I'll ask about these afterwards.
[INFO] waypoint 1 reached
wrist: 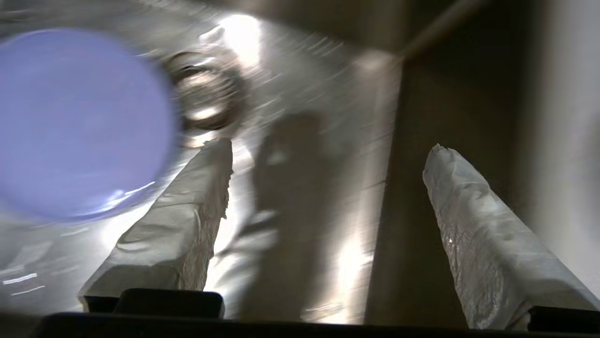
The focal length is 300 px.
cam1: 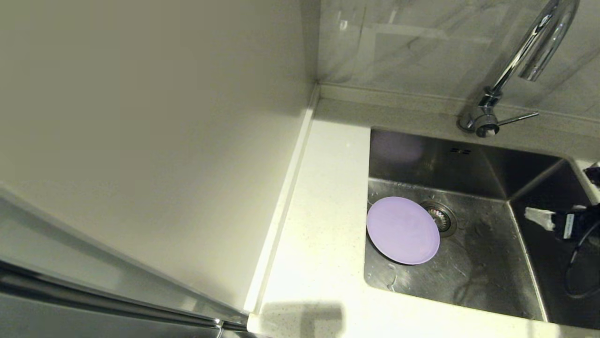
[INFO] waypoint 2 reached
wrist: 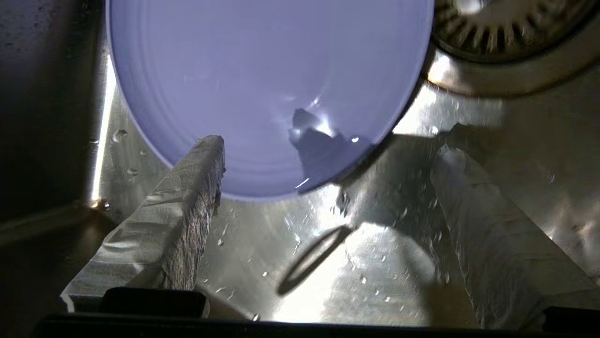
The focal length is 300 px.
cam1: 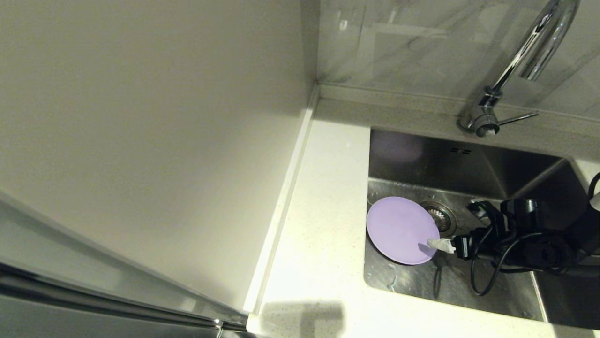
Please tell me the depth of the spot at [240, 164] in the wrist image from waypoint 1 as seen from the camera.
0.398 m.
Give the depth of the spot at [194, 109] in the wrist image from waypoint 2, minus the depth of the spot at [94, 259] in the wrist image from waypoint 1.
-0.136 m.
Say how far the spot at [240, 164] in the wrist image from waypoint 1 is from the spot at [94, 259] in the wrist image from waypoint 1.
0.208 m.
